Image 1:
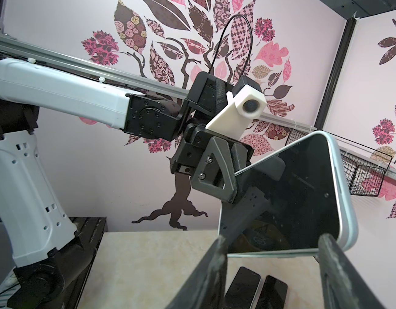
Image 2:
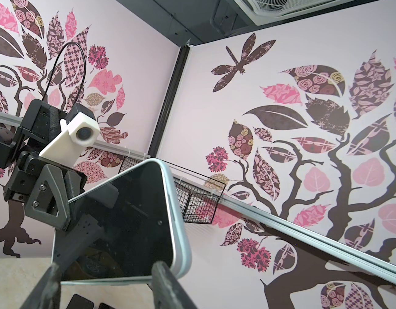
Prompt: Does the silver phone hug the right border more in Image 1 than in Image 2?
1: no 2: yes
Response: 2: yes

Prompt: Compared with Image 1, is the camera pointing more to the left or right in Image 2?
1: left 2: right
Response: 2: right

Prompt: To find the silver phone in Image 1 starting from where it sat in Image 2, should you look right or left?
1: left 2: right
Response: 2: right

